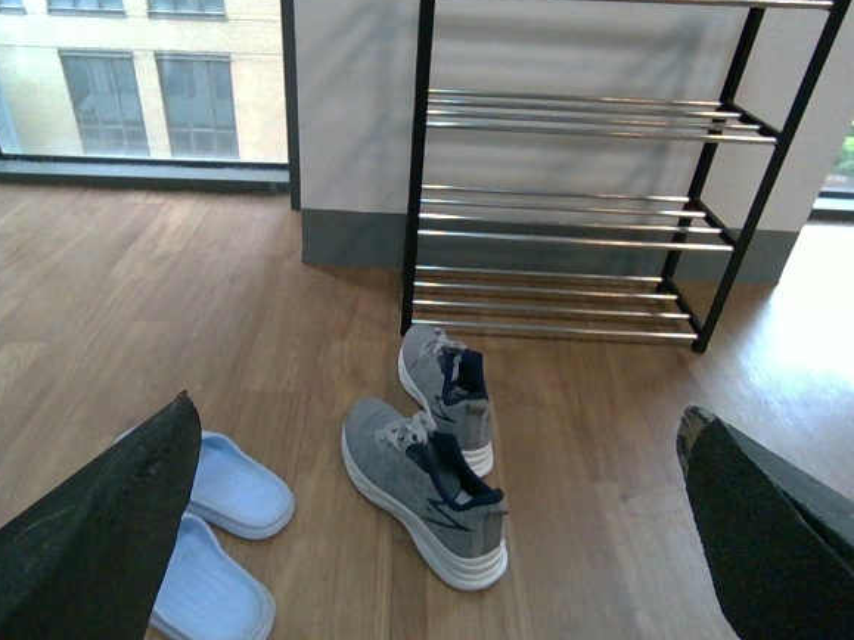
Answer true or false: the pale blue slide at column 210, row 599 is to the right of the grey knit sneaker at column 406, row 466.
=> false
If you rotated this photo by 180 degrees, would the grey knit sneaker be the lower of the two, compared with the pale blue slide?
=> yes
A point further along the ray from the pale blue slide past the grey knit sneaker lies on which side of the grey knit sneaker, right or left?
=> right
